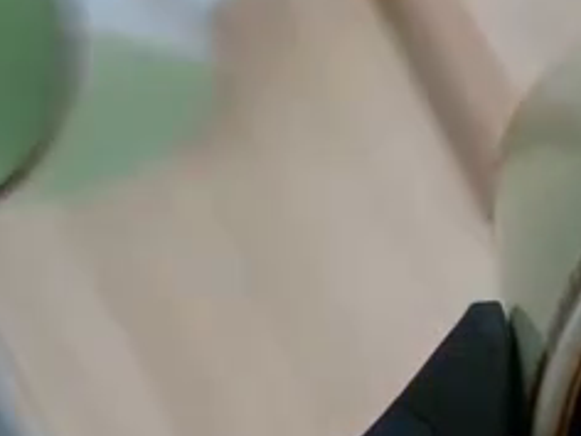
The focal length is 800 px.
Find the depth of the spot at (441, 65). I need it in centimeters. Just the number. 31
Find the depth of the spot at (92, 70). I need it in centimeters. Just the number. 20
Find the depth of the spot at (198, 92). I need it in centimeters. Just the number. 27
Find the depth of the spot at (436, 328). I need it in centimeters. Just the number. 28
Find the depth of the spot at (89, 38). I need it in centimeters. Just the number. 19
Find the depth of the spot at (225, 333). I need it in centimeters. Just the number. 31
